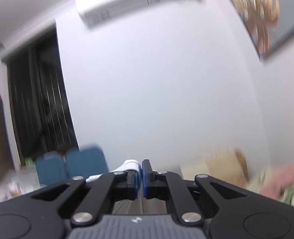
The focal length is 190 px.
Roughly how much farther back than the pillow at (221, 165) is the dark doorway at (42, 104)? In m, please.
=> 0.61
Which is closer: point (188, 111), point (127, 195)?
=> point (127, 195)
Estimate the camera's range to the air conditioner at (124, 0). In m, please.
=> 1.45
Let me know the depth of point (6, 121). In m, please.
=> 1.80
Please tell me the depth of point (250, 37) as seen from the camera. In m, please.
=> 1.12
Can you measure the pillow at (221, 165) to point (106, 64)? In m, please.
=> 1.25
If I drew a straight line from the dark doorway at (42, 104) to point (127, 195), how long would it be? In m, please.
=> 2.02
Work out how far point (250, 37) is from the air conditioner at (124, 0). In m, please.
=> 1.13
